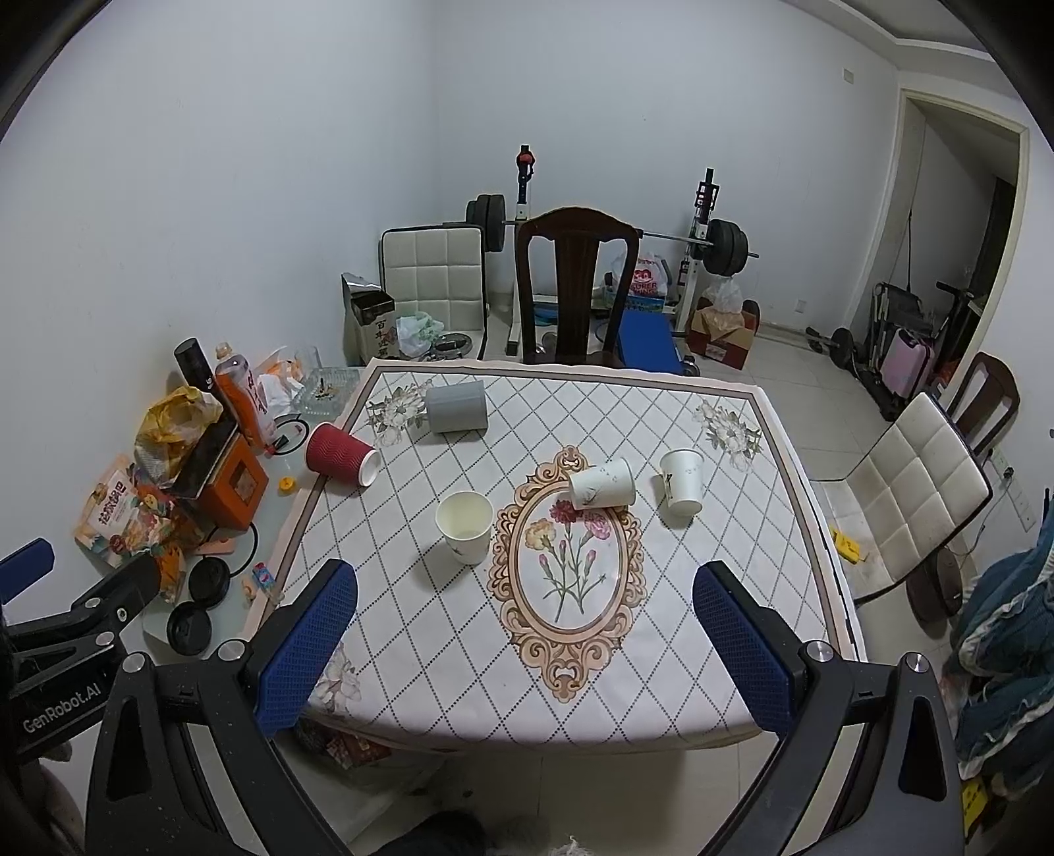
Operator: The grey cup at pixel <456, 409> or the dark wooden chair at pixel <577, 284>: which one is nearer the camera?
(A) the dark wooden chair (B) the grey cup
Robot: (B)
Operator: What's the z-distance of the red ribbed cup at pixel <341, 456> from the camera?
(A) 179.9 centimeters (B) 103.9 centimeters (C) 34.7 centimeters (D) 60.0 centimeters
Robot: (D)
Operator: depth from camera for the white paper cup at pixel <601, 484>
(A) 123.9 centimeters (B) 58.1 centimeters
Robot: (B)
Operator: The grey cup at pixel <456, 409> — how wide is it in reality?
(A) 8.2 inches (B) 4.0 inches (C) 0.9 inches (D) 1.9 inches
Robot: (B)
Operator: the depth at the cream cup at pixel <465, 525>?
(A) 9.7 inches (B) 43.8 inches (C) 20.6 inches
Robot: (C)
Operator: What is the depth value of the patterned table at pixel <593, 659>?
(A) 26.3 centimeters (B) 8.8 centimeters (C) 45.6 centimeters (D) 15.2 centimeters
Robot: (C)
